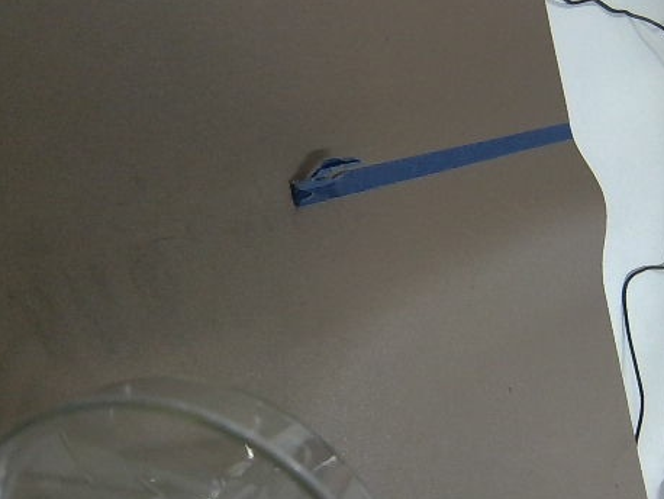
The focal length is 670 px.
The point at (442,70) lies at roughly 330 mm from the camera.
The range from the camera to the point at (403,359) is 291 mm.
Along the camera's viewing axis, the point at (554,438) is 363 mm out.
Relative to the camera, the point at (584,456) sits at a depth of 381 mm.
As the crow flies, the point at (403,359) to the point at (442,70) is 143 mm.
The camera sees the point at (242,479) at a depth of 230 mm.
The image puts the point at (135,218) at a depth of 215 mm.
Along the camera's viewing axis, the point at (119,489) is 202 mm out.
